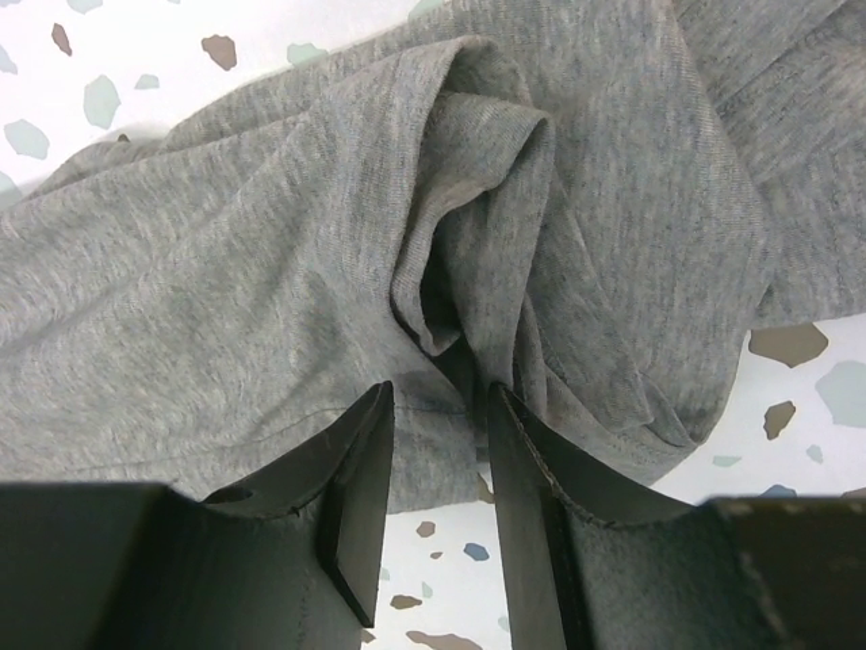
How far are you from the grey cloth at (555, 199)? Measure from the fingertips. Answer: 6.1 cm
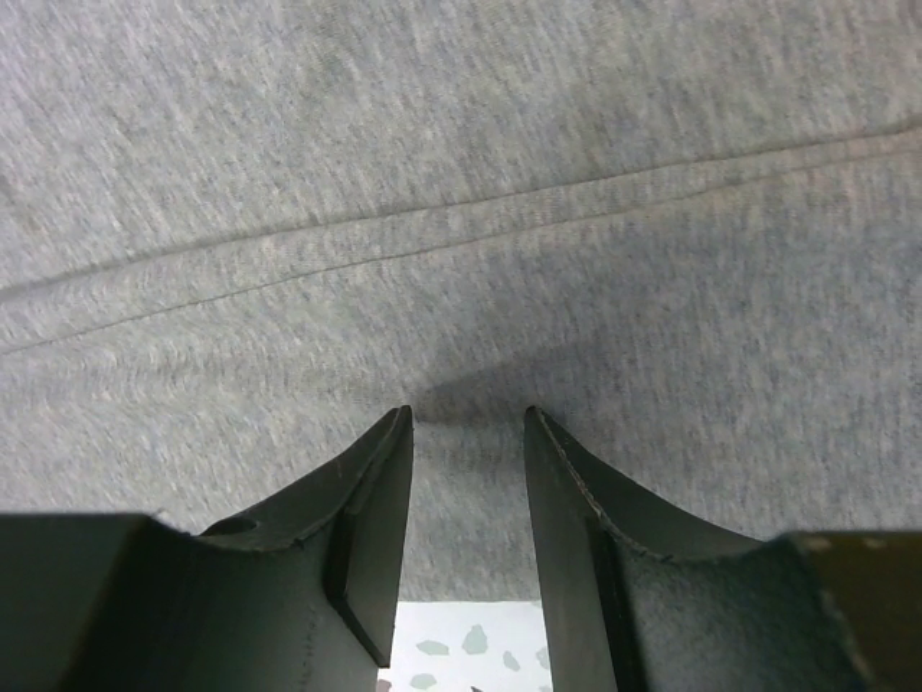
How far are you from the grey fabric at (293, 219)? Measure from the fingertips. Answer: 7.0 cm
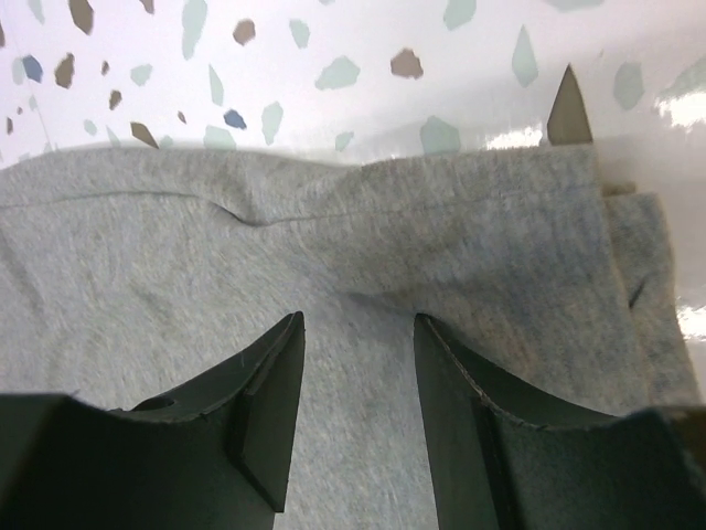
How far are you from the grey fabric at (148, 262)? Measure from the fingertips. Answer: 11.6 cm
